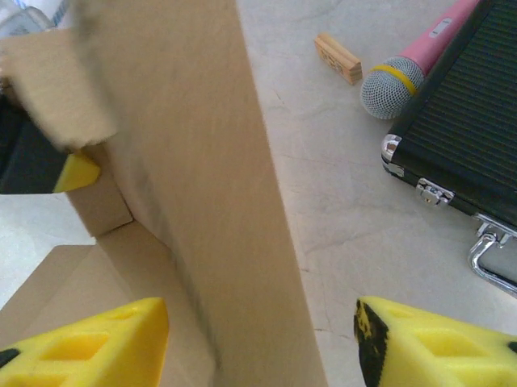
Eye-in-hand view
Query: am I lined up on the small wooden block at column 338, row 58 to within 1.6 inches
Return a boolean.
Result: False
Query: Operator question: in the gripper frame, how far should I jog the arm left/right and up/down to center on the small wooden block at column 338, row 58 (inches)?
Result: right: 3.2 and up: 2.2
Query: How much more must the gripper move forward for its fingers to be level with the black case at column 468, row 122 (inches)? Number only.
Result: 6.3
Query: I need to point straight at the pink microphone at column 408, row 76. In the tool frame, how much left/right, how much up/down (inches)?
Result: right: 5.1 and up: 1.7
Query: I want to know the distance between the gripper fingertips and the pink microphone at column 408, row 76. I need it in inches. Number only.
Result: 10.2
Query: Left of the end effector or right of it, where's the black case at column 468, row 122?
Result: right
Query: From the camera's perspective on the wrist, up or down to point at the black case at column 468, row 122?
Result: up
